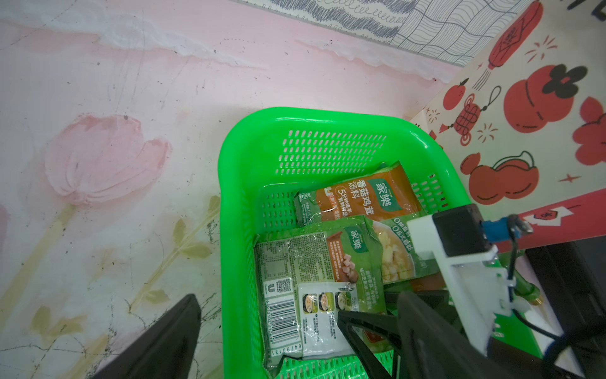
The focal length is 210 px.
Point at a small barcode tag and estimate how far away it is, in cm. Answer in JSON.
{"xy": [282, 325], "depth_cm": 20.8}
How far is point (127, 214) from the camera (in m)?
0.22
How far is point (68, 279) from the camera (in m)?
0.19
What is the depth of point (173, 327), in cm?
7.6
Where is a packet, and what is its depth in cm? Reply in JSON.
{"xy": [318, 263], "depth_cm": 23.0}
